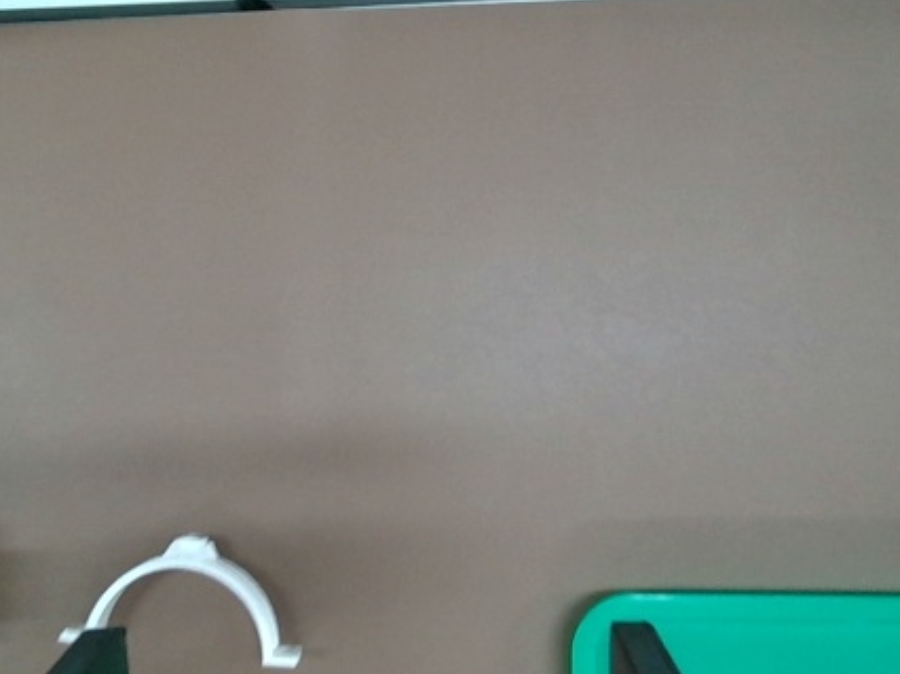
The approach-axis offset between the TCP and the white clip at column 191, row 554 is 13.8 inches.
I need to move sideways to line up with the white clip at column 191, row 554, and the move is 5.3 inches left.
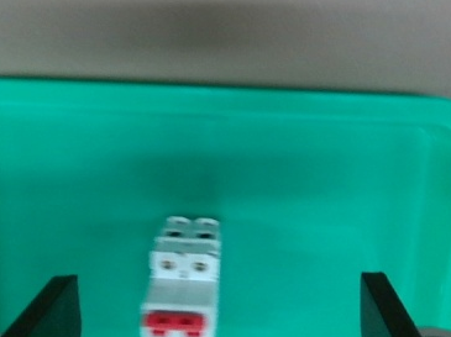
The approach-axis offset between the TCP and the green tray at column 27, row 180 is 5.2 inches.
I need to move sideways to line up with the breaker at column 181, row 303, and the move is 1.0 inches left.
